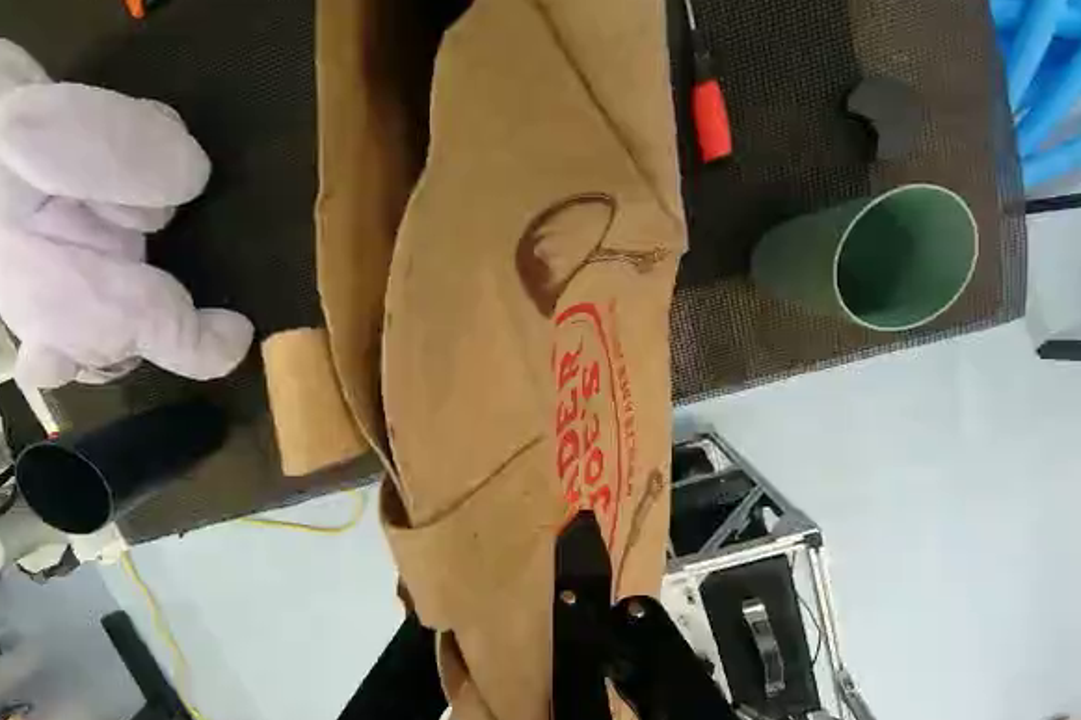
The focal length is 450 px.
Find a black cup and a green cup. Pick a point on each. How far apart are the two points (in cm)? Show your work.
Black cup: at (79, 480), depth ≈ 41.3 cm
Green cup: at (884, 261), depth ≈ 34.7 cm
Difference in the image plane ≈ 73.0 cm
Depth difference = 41.3 - 34.7 = 6.6 cm
Straight-line distance = sqrt(difference in the image plane^2 + depth difference^2) = sqrt(73.0^2 + 6.6^2) = 73.3 cm
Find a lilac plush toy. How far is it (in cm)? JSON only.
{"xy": [58, 170], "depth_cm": 30.5}
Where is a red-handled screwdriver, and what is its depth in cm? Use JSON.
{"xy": [711, 121], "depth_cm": 38.7}
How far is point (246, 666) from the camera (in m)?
1.480
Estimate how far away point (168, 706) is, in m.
1.496
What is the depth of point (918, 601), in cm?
124.1
